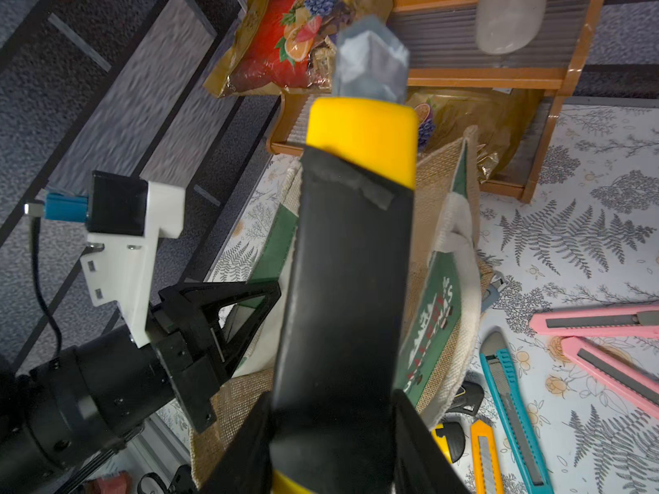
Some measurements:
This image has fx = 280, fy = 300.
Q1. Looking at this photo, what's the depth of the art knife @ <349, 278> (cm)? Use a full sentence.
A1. The art knife @ <349, 278> lies at roughly 7.2 cm from the camera.

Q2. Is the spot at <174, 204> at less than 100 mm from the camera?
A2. Nope

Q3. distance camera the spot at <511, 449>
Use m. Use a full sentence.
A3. The camera is separated from the spot at <511, 449> by 0.311 m.

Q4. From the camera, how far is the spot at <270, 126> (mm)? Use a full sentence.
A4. The depth of the spot at <270, 126> is 686 mm.

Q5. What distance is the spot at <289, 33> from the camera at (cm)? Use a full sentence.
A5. Looking through the camera, the spot at <289, 33> is about 37.6 cm away.

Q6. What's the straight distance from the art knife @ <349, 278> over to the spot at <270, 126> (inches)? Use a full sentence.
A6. The estimated distance from the spot at <270, 126> to the art knife @ <349, 278> is 27.3 in.

